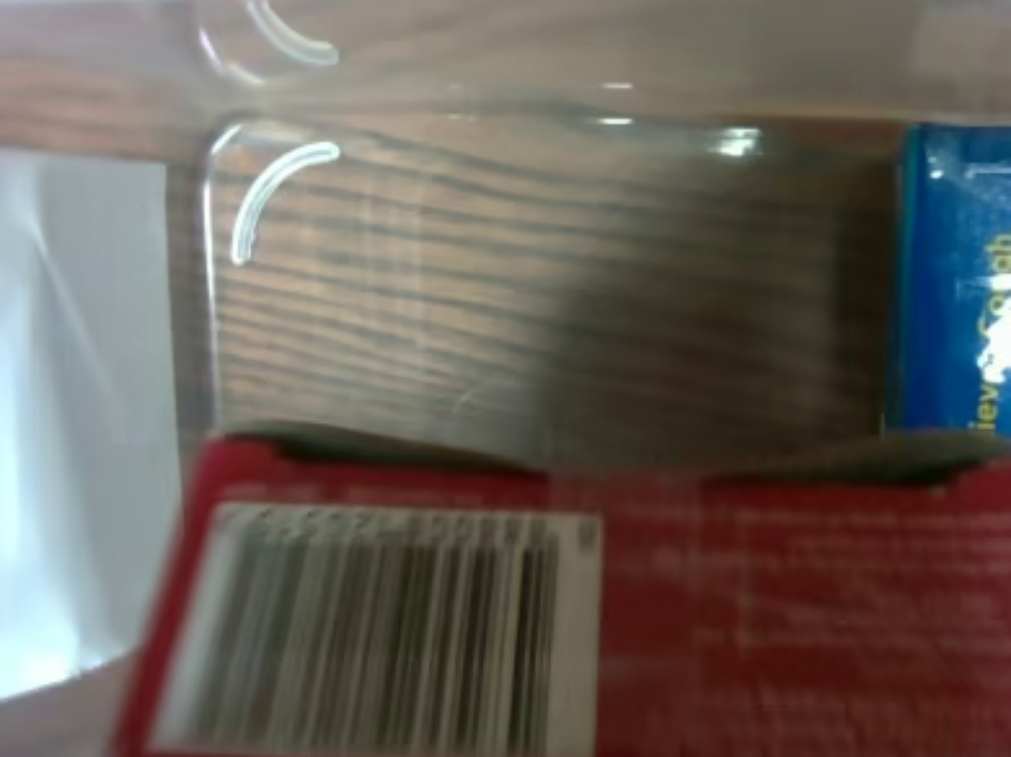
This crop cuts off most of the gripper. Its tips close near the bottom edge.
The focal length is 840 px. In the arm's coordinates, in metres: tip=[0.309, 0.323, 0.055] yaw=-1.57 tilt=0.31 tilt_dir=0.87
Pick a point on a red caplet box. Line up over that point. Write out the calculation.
Red caplet box: at (676, 639)
Where the gripper would land: (674, 532)
Offset right in the image ≈ 0.013 m
Offset up in the image ≈ 0.025 m (measured parallel to the ground, though from here the point appears below the landing spot)
Image right, in the arm's axes = (cos(yaw), sin(yaw)) = (cos(-1.57), sin(-1.57)) = (0.001, -1.000)
Image up, in the arm's axes = (-sin(yaw), cos(yaw)) = (1.000, 0.001)
Move = offset right · image right + offset up · image up = 0.013 · (0.001, -1.000) + 0.025 · (1.000, 0.001) = (0.025, -0.013) m
Goal = tip + move = (0.309, 0.323) + (0.025, -0.013) = (0.334, 0.310) m
Distance to move = √(0.025² + (-0.013)²) = 0.028 m
Lined up before the move (within 0.02 m)? 0.028 ≥ 0.02, so no
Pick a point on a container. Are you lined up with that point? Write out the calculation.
Container: at (508, 220)
Where the gripper would land: (674, 532)
Offset right in the image ≈ -0.031 m
Offset up in the image ≈ 0.056 m
Image right, in the arm's axes = (cos(yaw), sin(yaw)) = (cos(-1.57), sin(-1.57)) = (0.001, -1.000)
Image up, in the arm's axes = (-sin(yaw), cos(yaw)) = (1.000, 0.001)
Move = offset right · image right + offset up · image up = -0.031 · (0.001, -1.000) + 0.056 · (1.000, 0.001) = (0.056, 0.031) m
Goal = tip + move = (0.309, 0.323) + (0.056, 0.031) = (0.365, 0.354) m
Distance to move = √(0.056² + 0.031²) = 0.064 m
Lined up (within 0.02 m)? 0.064 ≥ 0.02, so no
